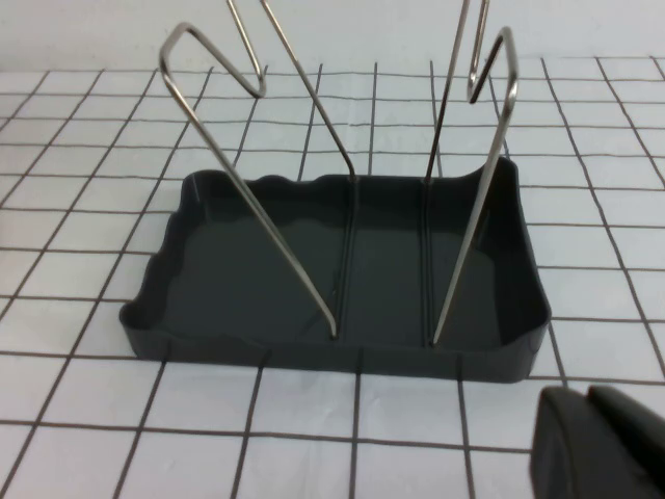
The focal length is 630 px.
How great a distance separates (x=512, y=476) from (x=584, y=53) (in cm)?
42.9

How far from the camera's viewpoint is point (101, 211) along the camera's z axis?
41.7 cm

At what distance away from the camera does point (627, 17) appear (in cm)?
53.9

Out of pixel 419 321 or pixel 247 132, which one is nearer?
pixel 419 321

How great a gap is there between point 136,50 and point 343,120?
0.20 meters

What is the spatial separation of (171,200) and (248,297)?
0.364 ft

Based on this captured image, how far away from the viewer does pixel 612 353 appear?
13.03 inches

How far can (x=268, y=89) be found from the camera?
542mm

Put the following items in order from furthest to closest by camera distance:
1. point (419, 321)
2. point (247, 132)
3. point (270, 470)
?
point (247, 132) > point (419, 321) > point (270, 470)

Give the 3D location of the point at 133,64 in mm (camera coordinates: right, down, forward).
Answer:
(-177, -178, 571)

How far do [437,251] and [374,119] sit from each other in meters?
0.17

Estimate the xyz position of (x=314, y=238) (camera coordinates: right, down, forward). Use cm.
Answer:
(-1.0, -1.6, 39.8)

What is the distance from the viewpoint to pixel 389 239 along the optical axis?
1.306ft

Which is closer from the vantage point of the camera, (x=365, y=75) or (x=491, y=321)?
(x=491, y=321)

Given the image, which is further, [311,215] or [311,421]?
[311,215]

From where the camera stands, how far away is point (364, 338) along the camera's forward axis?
0.34 m

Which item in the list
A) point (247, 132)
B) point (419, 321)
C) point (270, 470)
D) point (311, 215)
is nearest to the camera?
point (270, 470)

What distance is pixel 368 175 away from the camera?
42.1 cm

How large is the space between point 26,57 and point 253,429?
440mm

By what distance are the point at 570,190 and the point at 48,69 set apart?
456 mm

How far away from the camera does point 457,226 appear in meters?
0.41

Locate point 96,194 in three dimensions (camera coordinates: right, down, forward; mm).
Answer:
(-159, -46, 431)

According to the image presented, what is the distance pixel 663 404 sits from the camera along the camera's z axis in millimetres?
309
